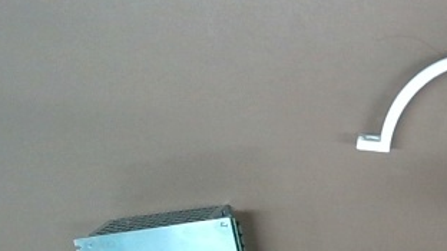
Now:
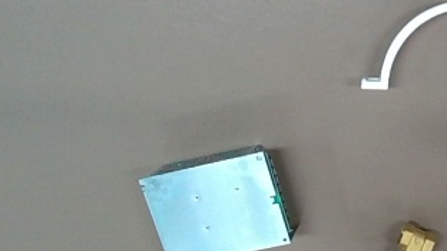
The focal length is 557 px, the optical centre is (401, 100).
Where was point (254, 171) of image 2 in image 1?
[217, 240]
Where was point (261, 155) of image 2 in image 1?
[227, 221]
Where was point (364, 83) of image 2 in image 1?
[361, 142]
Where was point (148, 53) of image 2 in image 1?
[102, 85]
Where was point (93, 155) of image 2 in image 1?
[25, 203]
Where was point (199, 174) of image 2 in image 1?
[150, 238]
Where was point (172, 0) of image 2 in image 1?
[137, 24]
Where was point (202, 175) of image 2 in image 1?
[153, 240]
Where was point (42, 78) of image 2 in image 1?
out of view
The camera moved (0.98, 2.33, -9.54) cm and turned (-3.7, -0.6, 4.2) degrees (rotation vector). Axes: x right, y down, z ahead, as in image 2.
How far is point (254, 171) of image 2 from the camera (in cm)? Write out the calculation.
In image 1: (217, 240)
Lens distortion: small
Corrected for the turn = (217, 240) rotated by (3.7, 0.6, -4.2) degrees = (235, 215)
Disparity in y = 215 − 171 = 44 px
Pixels from centre = 215 − 100 = 115 px
Depth = (focal length × move down − pixels from centre × move ahead) ÷ disparity = (557 × 2.33 − 115 × (-9.54)) ÷ 44 = (1297.81 − (-1097.1)) ÷ 44 = 2394.91 ÷ 44 = 54.4 cm
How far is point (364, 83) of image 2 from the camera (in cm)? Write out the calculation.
In image 1: (361, 142)
Lens distortion: small
Corrected for the turn = (361, 142) rotated by (3.7, 0.6, -4.2) degrees = (369, 109)
Disparity in y = 109 − 83 = 26 px
Pixels from centre = 109 − 100 = 9 px
Depth = (focal length × move down − pixels from centre × move ahead) ÷ disparity = (557 × 2.33 − 9 × (-9.54)) ÷ 26 = (1297.81 − (-85.86)) ÷ 26 = 1383.67 ÷ 26 = 53.2 cm
